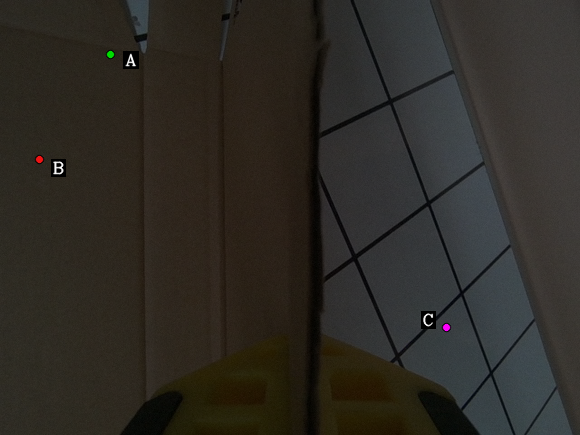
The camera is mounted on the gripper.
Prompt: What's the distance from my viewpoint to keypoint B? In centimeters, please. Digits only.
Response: 18.9

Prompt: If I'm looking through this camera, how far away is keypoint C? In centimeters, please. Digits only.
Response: 34.1

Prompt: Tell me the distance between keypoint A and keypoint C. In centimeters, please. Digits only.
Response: 35.0

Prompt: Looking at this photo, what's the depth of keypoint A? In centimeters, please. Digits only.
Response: 20.7

